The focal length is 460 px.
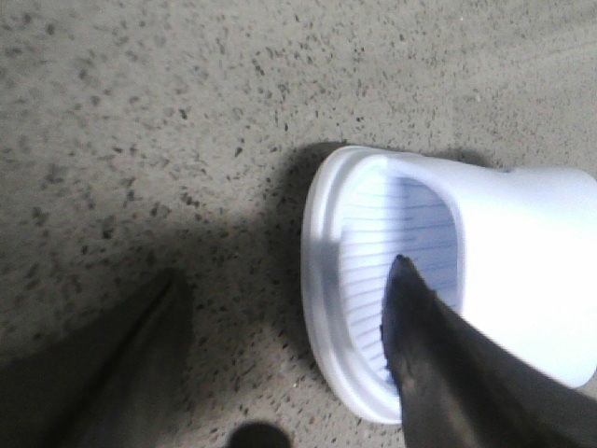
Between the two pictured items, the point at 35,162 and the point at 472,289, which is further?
the point at 472,289

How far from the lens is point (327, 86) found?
17.2cm

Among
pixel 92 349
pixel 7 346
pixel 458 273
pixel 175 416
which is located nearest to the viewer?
pixel 92 349

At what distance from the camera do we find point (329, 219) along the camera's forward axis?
13.4 cm

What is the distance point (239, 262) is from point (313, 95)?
0.07 meters

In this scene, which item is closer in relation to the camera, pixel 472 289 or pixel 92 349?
pixel 92 349

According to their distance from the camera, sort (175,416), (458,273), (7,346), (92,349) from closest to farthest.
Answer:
1. (92,349)
2. (7,346)
3. (175,416)
4. (458,273)

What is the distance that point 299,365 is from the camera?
0.16m

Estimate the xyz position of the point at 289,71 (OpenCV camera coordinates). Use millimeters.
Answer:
(-3, -46, 161)

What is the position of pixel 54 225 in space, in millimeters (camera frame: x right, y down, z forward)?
(-59, 5, 112)

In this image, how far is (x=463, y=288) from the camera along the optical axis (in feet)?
0.48

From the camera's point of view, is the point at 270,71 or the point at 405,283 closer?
the point at 405,283

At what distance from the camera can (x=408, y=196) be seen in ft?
0.51

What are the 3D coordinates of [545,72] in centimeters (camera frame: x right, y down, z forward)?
(15.5, -8.3, 29.2)

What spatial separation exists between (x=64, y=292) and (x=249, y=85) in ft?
0.27

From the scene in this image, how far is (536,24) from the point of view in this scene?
0.29 m

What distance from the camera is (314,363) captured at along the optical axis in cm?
16.1

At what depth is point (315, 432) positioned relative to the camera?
0.16 metres

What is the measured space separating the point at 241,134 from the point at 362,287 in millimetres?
62

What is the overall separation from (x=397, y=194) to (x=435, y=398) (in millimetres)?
80

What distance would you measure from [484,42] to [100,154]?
210mm

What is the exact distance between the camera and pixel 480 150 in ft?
0.78

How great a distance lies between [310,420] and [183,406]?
0.05 metres
